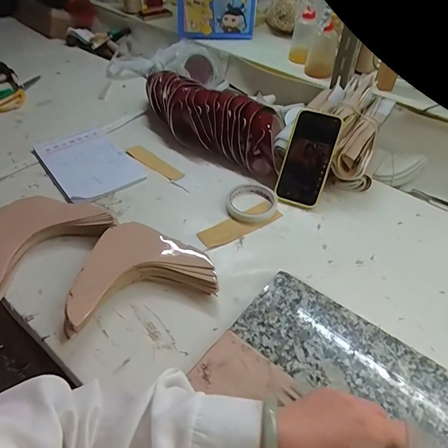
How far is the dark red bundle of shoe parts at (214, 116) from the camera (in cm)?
74.7
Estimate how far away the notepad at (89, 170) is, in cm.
70.6
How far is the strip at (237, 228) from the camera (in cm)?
61.0
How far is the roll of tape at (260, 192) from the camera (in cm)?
63.6
